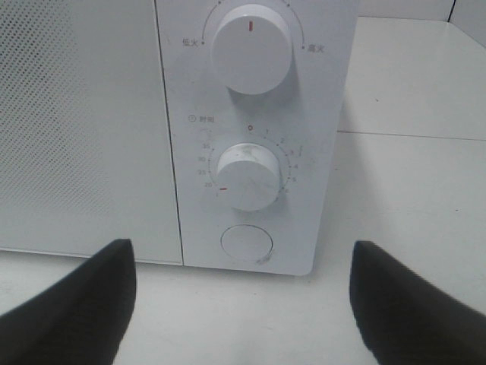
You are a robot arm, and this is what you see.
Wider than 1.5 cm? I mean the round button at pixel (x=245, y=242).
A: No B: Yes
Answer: B
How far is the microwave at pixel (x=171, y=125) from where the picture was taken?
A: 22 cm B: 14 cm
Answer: A
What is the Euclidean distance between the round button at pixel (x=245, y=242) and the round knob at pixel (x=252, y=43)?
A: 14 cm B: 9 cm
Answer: A
